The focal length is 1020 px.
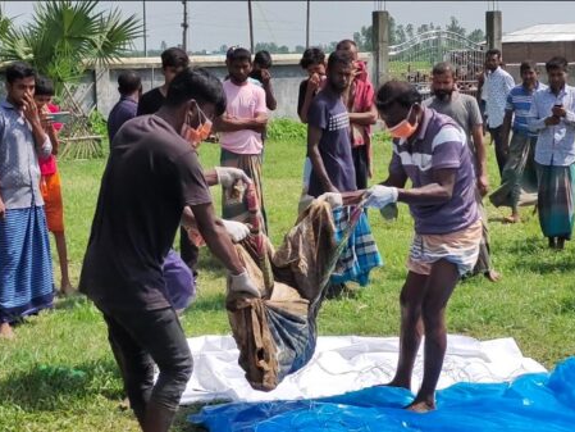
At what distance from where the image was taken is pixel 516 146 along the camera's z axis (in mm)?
10950

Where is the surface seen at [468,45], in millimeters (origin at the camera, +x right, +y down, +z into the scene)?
(4396, -4147, 24972)

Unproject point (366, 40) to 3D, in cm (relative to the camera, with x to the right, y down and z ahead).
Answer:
(189, -418, 2437)

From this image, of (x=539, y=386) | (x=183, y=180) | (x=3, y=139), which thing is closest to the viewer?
(x=183, y=180)

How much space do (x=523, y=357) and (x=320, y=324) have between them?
1.53m

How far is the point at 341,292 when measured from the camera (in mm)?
8343

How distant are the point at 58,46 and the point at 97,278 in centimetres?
1110

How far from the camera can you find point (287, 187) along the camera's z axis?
14556 millimetres

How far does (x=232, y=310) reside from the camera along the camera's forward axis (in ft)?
16.4

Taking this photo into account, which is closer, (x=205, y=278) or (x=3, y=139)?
(x=3, y=139)

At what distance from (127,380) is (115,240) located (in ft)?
2.67

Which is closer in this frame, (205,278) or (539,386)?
(539,386)

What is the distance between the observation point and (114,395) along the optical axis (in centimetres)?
589

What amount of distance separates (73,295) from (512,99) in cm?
520

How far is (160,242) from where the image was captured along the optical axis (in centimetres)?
448

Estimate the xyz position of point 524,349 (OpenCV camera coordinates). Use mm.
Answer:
(1596, 897, 6914)

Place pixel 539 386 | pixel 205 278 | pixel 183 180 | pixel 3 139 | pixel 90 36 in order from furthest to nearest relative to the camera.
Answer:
1. pixel 90 36
2. pixel 205 278
3. pixel 3 139
4. pixel 539 386
5. pixel 183 180

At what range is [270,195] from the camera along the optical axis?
542 inches

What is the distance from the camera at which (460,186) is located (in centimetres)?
554

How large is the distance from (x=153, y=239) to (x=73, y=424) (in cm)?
158

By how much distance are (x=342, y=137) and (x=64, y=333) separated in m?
2.68

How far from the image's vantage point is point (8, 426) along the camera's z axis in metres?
5.40

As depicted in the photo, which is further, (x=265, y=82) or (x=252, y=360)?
(x=265, y=82)
